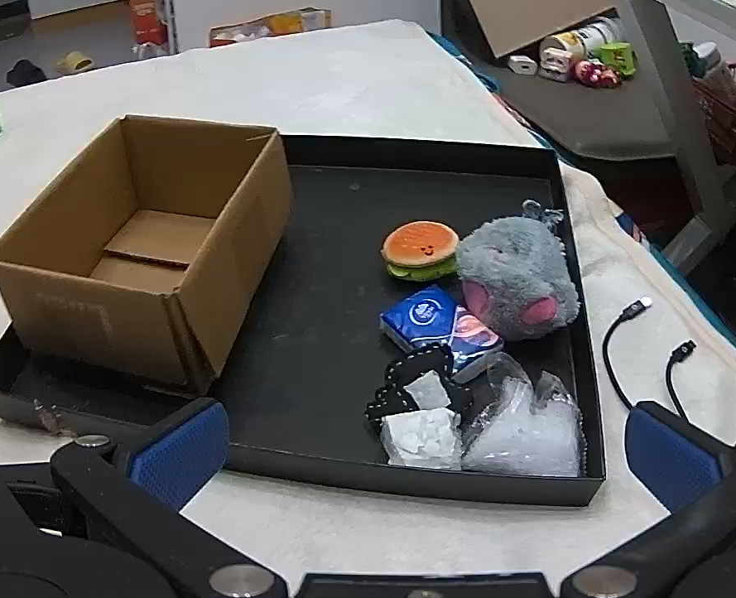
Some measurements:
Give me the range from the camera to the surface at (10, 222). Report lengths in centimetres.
about 57.7 cm

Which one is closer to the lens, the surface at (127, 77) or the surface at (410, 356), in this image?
the surface at (410, 356)

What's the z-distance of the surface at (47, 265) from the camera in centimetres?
about 42.5 cm

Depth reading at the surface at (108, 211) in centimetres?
about 49.7 cm

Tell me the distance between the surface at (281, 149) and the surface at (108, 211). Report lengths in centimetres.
about 16.5 cm

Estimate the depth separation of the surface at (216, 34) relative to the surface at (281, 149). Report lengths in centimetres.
about 107.2 cm

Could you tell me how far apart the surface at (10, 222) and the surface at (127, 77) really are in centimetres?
about 38.4 cm

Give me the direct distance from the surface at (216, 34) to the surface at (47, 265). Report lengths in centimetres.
about 132.4 cm

